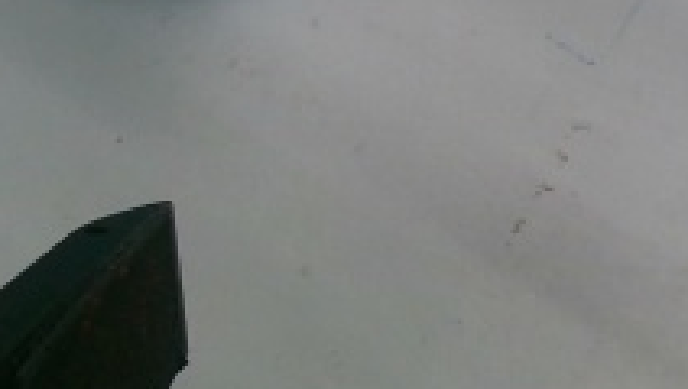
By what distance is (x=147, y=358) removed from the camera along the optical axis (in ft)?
0.295

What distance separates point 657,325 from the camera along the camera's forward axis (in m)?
0.173

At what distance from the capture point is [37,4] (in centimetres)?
19.8

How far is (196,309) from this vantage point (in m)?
0.195

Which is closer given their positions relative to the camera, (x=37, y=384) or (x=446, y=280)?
(x=37, y=384)

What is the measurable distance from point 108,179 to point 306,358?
0.072 m

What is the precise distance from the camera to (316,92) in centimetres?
18.6

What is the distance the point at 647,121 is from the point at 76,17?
0.152 meters

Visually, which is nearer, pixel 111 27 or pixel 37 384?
pixel 37 384

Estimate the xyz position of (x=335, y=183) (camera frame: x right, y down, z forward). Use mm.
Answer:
(-2, -3, 186)

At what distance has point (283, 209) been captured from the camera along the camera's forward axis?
7.45 inches

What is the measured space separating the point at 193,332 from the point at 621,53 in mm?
134

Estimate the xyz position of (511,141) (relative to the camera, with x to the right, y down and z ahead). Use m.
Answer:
(0.043, -0.014, 0.178)

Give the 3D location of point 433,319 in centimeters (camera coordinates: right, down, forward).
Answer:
(2.4, 3.3, 18.3)

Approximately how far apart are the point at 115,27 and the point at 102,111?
0.90 inches

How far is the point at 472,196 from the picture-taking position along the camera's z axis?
0.591 feet

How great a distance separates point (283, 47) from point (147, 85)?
38 millimetres

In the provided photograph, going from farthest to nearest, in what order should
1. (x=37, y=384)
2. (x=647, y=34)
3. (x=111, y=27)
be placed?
1. (x=111, y=27)
2. (x=647, y=34)
3. (x=37, y=384)

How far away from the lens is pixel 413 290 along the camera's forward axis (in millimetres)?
184

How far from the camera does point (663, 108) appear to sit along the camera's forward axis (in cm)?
17.0

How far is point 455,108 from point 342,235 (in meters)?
0.044

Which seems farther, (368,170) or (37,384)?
(368,170)

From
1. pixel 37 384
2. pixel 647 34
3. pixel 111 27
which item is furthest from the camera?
pixel 111 27
